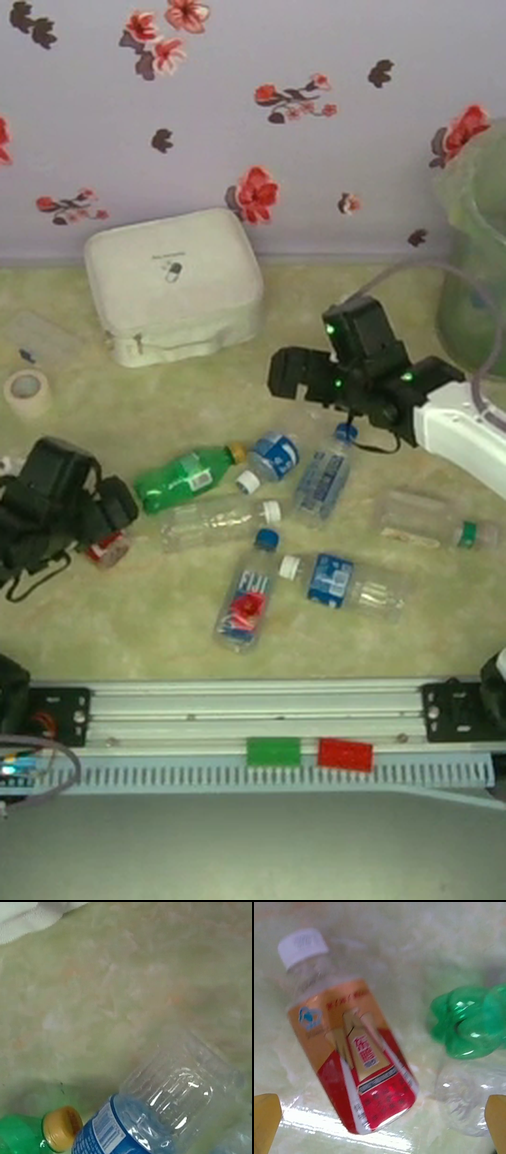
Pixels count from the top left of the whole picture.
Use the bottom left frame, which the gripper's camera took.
the blue-labelled bottle near [153, 1116] left-right relation to gripper - Right
forward distance from fingertips along the approach axis to the blue-labelled bottle near [153, 1116] - 6.4 cm
wrist frame vert delta from the tool axis to the blue-labelled bottle near [153, 1116] - Down by 7.8 cm
